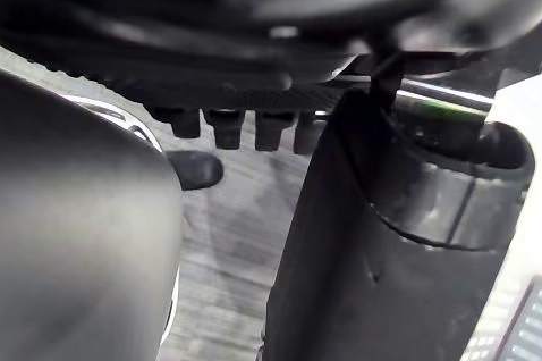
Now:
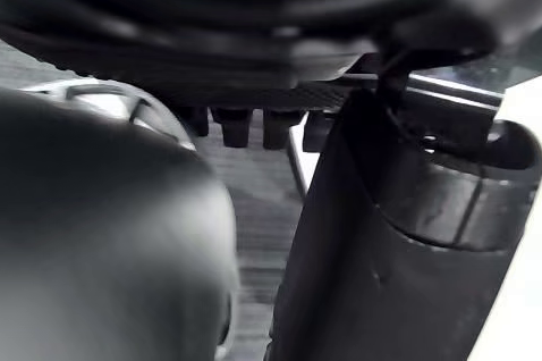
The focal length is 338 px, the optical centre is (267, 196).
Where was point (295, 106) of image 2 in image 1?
on the gripper
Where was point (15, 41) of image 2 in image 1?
on the gripper
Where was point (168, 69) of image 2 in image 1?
on the gripper
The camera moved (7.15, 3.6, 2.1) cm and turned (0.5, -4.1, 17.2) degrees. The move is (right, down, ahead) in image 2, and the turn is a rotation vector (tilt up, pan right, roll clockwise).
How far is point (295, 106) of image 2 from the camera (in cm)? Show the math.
In image 1: it moves with the camera, so can't triangulate
Depth by eye ≈ 8.9 cm
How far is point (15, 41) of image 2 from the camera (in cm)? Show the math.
In image 1: it moves with the camera, so can't triangulate
Depth by eye ≈ 5.6 cm
